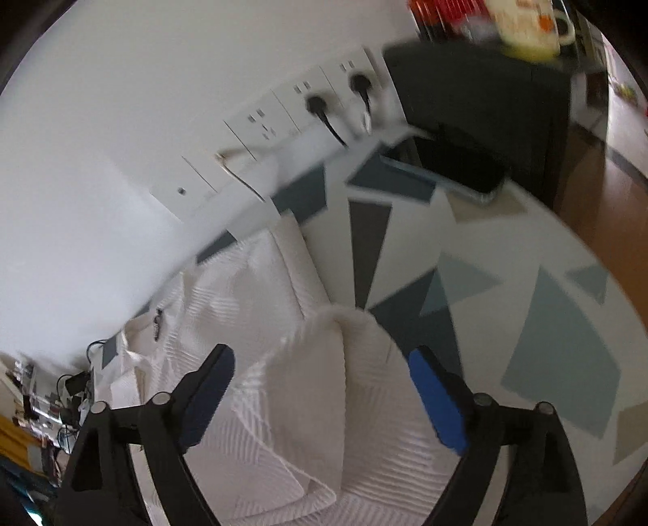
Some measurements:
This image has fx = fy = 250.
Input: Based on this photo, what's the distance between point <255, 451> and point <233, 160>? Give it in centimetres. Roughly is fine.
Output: 39cm
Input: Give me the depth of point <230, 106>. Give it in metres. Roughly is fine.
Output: 0.28m
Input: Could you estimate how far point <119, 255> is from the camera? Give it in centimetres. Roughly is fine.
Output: 38cm
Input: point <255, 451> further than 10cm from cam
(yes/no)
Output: yes
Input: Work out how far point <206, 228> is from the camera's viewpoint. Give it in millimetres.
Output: 414mm
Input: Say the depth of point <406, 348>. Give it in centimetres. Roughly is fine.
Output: 18cm
